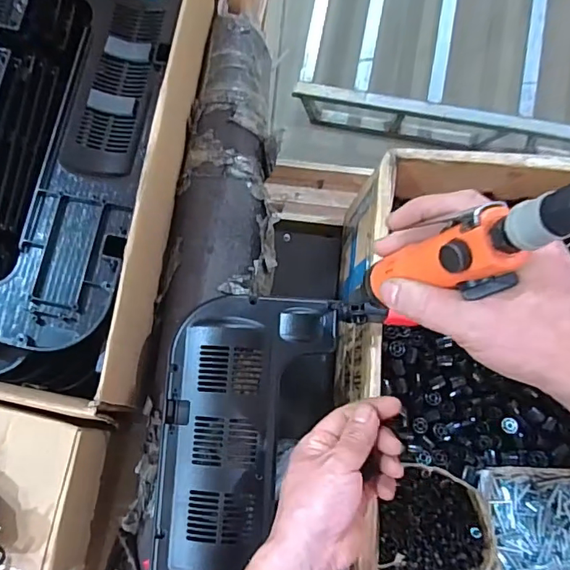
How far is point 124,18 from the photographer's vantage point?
59.6cm

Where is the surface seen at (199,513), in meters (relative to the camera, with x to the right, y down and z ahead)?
(-0.081, 0.218, 0.432)

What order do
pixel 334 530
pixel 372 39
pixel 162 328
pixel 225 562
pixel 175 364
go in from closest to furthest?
1. pixel 334 530
2. pixel 225 562
3. pixel 175 364
4. pixel 162 328
5. pixel 372 39

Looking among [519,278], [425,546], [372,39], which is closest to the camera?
[519,278]

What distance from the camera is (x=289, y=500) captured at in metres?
0.379

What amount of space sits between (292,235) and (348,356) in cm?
24.6

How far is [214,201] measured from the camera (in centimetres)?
57.3

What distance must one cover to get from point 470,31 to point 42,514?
2.002 meters

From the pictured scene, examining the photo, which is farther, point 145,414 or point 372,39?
point 372,39

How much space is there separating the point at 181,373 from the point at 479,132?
1435 millimetres

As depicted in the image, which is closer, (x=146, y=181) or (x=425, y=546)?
(x=146, y=181)

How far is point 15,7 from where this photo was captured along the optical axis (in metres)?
0.534

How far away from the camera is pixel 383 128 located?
1.663 m

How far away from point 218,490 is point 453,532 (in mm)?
354

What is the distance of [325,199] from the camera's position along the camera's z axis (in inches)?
34.20

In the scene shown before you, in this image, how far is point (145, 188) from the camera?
1.584 feet

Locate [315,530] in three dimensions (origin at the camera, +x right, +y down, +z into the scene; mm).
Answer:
(22, 191, 366)

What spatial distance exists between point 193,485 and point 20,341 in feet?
0.755

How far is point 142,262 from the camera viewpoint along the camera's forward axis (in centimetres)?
49.6

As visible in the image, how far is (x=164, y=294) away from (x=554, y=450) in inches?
21.23

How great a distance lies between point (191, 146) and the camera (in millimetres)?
607

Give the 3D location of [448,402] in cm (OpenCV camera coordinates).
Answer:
(21.3, 16.5, 69.5)

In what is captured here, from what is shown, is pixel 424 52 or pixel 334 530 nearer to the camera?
pixel 334 530
